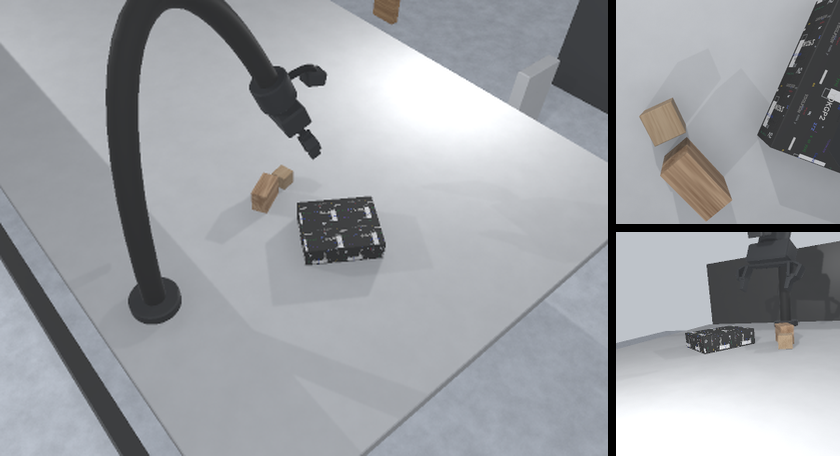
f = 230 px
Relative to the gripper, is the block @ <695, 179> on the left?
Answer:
Yes
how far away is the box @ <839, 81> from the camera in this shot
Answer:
21.1 cm
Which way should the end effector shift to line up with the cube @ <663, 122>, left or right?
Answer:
Left
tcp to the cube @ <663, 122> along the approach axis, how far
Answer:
8.9 cm
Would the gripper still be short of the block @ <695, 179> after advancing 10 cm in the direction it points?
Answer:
No
